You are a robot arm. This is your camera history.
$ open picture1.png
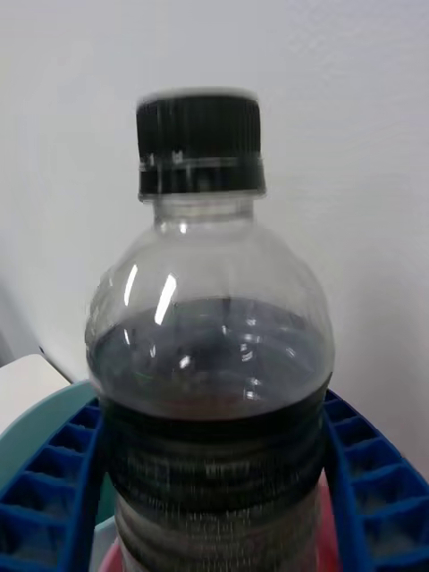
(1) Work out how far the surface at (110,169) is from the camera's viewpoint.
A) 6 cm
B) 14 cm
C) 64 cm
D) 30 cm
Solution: D
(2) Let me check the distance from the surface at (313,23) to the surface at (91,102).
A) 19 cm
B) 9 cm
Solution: A
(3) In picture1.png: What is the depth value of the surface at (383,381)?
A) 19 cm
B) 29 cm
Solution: A
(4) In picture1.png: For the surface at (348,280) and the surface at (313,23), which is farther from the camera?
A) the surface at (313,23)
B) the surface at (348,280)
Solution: B
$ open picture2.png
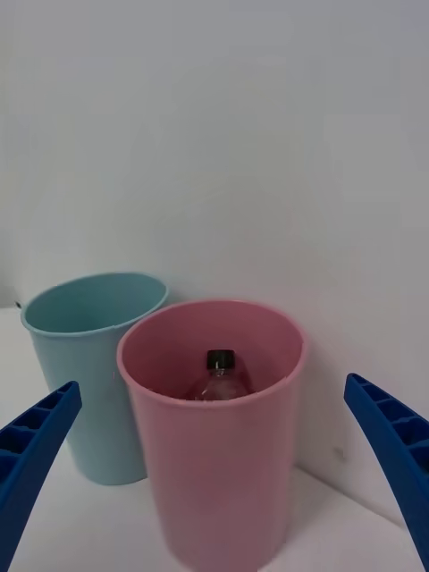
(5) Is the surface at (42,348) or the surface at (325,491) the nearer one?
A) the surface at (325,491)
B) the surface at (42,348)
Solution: B
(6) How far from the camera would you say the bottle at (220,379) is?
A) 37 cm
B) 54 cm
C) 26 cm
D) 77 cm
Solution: A
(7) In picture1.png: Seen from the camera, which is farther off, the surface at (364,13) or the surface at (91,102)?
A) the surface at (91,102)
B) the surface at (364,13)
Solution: A
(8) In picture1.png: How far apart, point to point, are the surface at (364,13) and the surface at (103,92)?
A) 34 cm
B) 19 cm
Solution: B
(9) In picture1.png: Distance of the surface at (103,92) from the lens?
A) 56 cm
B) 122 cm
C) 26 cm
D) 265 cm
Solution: C
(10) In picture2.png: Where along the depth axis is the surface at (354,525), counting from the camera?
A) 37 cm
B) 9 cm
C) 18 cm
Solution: A
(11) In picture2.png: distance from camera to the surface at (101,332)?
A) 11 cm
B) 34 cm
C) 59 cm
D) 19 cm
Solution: B
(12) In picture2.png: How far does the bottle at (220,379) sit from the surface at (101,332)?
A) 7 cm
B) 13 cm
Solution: B
